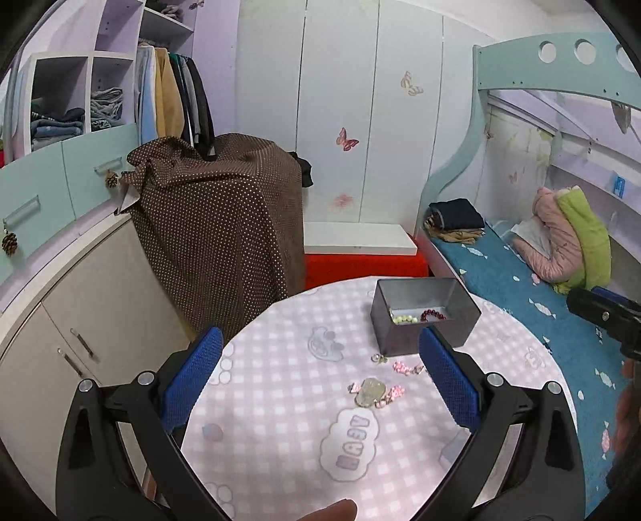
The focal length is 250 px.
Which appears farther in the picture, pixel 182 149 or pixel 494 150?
pixel 494 150

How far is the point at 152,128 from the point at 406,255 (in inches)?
51.36

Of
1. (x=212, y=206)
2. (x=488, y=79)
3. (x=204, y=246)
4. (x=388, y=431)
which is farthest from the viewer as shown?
(x=488, y=79)

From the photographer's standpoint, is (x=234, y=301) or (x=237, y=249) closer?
(x=237, y=249)

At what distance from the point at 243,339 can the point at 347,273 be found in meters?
0.955

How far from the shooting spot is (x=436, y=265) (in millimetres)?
1216

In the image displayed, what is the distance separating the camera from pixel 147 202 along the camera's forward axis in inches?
24.48

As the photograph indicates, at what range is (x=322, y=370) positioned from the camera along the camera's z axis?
296 millimetres

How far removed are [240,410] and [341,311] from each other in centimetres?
22.1

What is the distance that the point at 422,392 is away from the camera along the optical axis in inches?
10.30

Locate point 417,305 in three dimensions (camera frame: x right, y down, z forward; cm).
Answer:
(16.4, 8.1, 39.0)

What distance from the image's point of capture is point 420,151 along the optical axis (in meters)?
1.261

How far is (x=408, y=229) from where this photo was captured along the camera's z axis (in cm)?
152.5

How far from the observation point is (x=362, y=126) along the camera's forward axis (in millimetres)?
1198

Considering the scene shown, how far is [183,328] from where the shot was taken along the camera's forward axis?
0.946 meters

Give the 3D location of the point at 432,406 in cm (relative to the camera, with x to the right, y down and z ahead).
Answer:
(13.9, 18.5, 24.2)

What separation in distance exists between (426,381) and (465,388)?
25.8 centimetres
